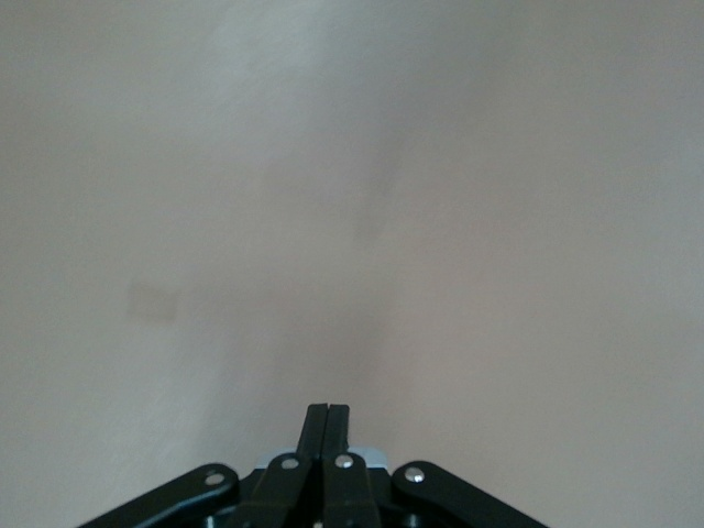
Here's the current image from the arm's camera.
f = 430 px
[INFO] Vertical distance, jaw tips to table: 114 millimeters.
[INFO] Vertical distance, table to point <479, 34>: 0 millimeters.
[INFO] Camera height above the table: 265 millimeters.
